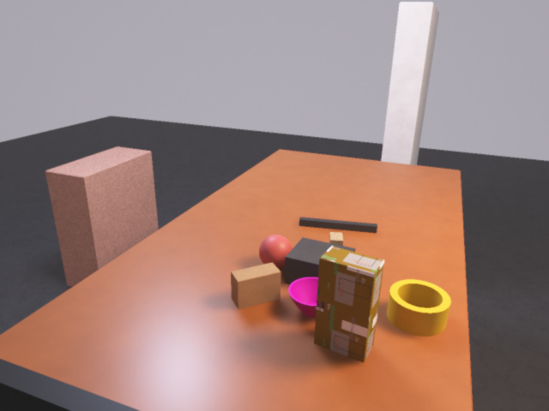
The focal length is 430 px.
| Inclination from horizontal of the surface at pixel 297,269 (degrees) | 90° |
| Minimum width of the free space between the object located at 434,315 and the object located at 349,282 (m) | 0.069 meters |
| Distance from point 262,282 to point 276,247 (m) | 0.114 meters |
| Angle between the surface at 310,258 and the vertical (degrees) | 88° |
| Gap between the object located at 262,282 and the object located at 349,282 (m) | 0.113 meters |
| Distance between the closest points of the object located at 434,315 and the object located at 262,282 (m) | 0.196 meters |
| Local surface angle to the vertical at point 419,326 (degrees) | 0° |
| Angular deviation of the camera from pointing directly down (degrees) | 68° |
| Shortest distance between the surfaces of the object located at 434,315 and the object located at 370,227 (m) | 0.294 meters |
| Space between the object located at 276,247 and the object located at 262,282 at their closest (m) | 0.052 meters |
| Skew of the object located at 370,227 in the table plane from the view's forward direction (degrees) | 80° |
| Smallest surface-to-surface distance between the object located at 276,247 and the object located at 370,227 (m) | 0.182 meters |
